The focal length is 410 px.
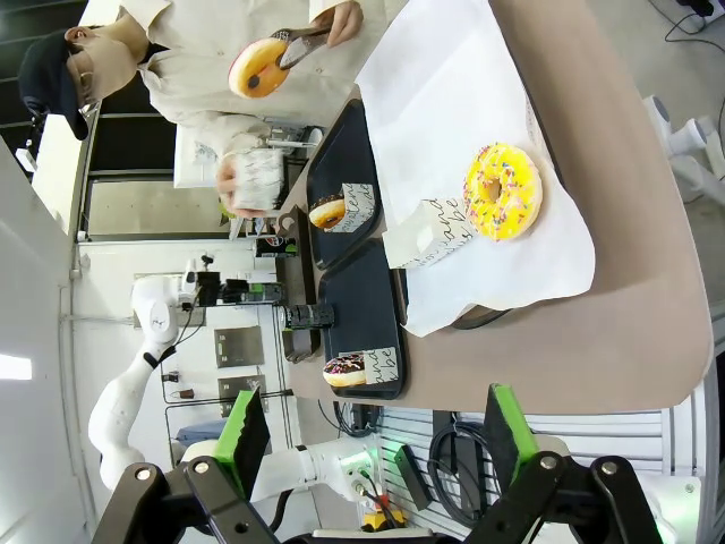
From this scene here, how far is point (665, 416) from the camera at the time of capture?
0.354 m

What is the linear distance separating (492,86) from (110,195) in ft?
13.500

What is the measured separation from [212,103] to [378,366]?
604 mm

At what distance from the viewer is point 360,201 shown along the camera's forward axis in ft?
2.170

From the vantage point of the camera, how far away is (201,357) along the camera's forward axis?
374.0cm

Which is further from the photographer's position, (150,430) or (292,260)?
(150,430)

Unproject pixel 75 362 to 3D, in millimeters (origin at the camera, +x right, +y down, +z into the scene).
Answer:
(-2702, 769, 3131)

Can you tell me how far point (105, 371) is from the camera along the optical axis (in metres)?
3.249

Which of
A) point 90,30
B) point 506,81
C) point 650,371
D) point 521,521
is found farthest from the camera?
point 90,30

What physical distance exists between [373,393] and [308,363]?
36.9cm

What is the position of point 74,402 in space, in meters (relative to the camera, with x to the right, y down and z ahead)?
(-2.703, 1.147, 3.042)

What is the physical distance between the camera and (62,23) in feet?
9.613

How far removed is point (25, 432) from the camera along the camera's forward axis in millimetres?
2116

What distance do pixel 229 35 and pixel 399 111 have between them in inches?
14.88

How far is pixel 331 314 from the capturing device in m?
0.859

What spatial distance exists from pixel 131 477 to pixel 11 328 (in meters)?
3.204

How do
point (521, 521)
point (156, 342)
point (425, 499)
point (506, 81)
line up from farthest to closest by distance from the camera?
point (156, 342) > point (425, 499) > point (506, 81) > point (521, 521)

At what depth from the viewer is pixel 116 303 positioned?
337.5cm

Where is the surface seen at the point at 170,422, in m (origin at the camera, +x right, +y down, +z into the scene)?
(-1.837, 1.353, 3.454)

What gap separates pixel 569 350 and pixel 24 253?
3399 mm

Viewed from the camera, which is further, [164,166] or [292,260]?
[164,166]

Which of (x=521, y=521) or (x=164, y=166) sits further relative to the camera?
(x=164, y=166)

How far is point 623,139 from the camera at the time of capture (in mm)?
274
